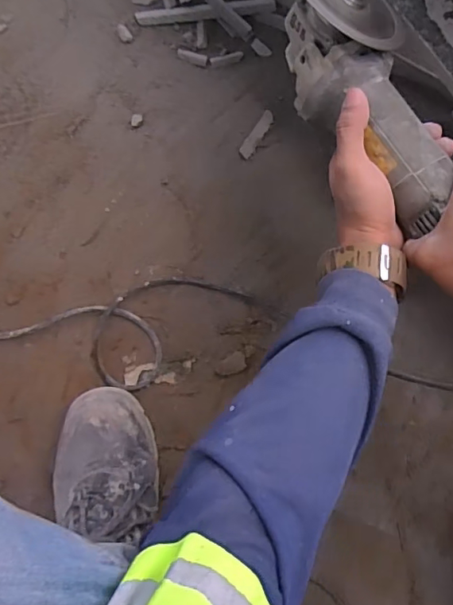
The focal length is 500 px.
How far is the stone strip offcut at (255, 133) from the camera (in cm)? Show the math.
Endpoints: (271, 112), (241, 158)
True size ≈ 7.2 cm
Apparent size = √((271 - 241)² + (158 - 112)²) = 55 px
Depth = focal length · true size / apparent size = 500 · 7.2 / 55 = 65.5 cm
